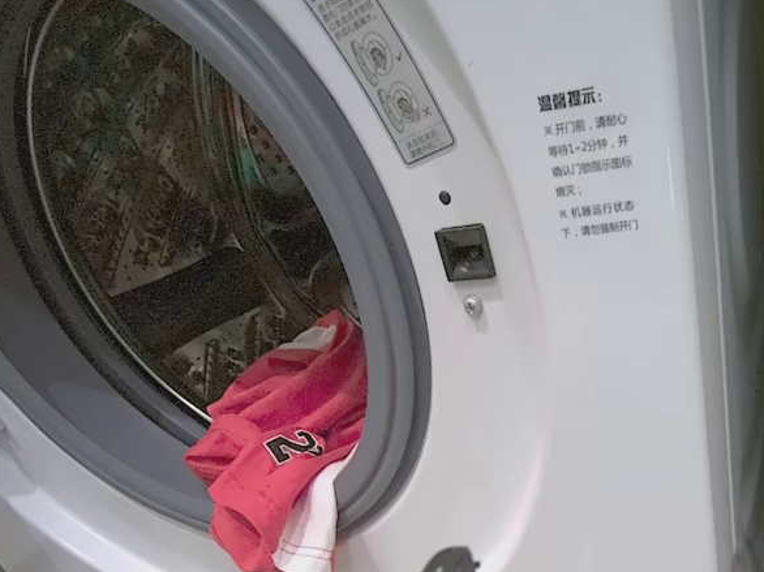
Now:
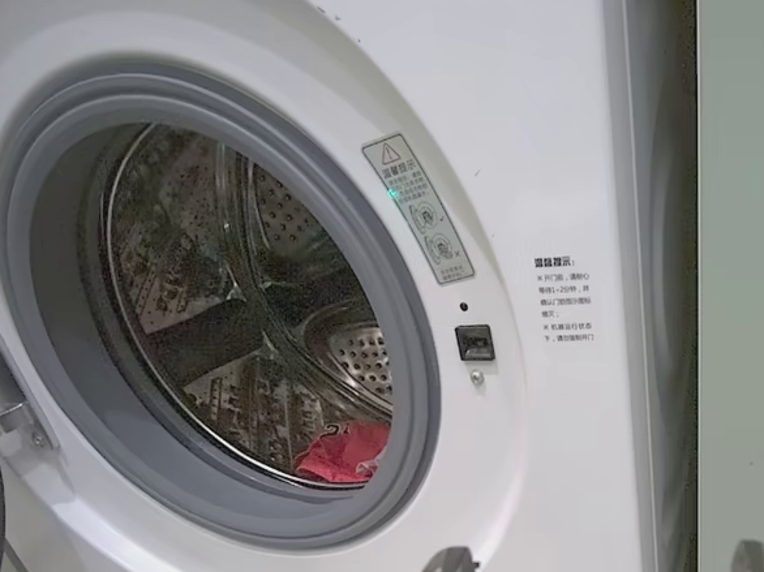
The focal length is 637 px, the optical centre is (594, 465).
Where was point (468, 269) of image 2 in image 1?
[445, 134]
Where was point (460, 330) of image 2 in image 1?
[444, 235]
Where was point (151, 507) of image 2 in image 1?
[116, 497]
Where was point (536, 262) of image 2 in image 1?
[541, 103]
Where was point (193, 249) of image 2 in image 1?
[176, 190]
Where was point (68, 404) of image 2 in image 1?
[0, 376]
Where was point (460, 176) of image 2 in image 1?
out of view
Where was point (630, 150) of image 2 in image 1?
out of view
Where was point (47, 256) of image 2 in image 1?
out of view
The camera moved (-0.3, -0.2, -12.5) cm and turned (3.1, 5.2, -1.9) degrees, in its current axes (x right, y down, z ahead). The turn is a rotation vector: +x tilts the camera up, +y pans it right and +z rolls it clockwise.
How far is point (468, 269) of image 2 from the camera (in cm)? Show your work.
In image 1: (445, 134)
Lens distortion: small
With the camera's turn undone = (445, 134) rotated by (-3.1, -5.2, 1.9) degrees = (398, 163)
Parallax in y = 163 - 269 = -106 px
Pixels from centre = 163 - 465 = -302 px
Depth = (focal length * move down - pixels from centre * move ahead) / parallax = (637 * (-0.2) - (-302) * (-12.5)) / (-106) = (-127.4 - 3775) / (-106) = -3902.4 / (-106) = 36.8 cm
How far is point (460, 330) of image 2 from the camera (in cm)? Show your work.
In image 1: (444, 235)
Lens distortion: small
With the camera's turn undone = (444, 235) rotated by (-3.1, -5.2, 1.9) degrees = (392, 262)
Parallax in x = 392 - 460 = -68 px
Pixels from centre = 392 - 594 = -202 px
Depth = (focal length * move right - pixels from centre * move ahead) / parallax = (637 * (-0.3) - (-202) * (-12.5)) / (-68) = (-191.1 - 2525) / (-68) = -2716.1 / (-68) = 39.9 cm
